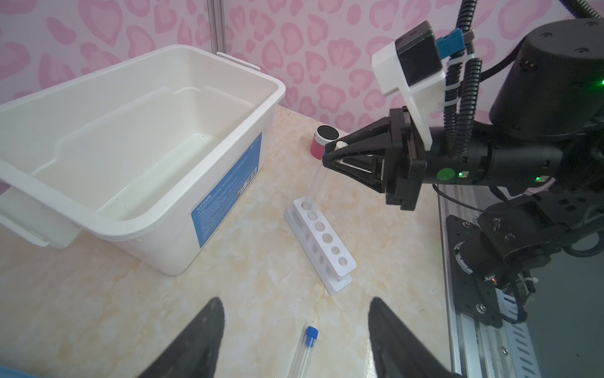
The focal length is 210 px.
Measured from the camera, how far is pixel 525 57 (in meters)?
0.149

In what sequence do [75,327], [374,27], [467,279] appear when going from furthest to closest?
1. [374,27]
2. [467,279]
3. [75,327]

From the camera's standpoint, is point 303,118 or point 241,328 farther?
point 303,118

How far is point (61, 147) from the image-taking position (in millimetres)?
281

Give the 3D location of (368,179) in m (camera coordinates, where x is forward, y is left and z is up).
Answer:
(0.249, -0.088, 0.010)

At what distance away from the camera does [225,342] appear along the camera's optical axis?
0.276 metres

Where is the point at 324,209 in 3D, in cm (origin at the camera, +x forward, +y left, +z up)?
(43.7, -6.4, -4.1)

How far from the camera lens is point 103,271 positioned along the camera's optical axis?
30.3 cm

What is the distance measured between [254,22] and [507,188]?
2.196ft

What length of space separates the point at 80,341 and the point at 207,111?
1.296 feet

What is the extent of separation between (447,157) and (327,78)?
499mm

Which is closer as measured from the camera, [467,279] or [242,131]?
[242,131]

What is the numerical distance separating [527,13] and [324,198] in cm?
51.4

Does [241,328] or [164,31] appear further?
[164,31]

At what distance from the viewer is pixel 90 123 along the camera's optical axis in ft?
0.996

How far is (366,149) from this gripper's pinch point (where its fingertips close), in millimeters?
172

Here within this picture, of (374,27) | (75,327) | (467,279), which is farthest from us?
(374,27)

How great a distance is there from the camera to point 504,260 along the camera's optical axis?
31.2cm

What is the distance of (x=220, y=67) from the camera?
1.285 feet

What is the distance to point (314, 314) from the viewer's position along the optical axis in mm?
314

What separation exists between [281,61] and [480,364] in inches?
29.48

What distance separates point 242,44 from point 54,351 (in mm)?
727

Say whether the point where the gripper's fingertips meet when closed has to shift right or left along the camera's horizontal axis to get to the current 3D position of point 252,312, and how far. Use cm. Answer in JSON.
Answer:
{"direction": "left", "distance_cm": 5.9}

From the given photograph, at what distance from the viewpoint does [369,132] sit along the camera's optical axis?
0.786 ft

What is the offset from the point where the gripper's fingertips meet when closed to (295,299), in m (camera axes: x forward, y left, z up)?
(0.229, -0.003, -0.107)

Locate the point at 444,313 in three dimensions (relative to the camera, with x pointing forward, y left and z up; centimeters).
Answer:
(34.6, -24.7, -19.2)

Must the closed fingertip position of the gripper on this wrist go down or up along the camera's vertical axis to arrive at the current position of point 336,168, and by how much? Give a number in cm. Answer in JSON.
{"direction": "up", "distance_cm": 7.4}
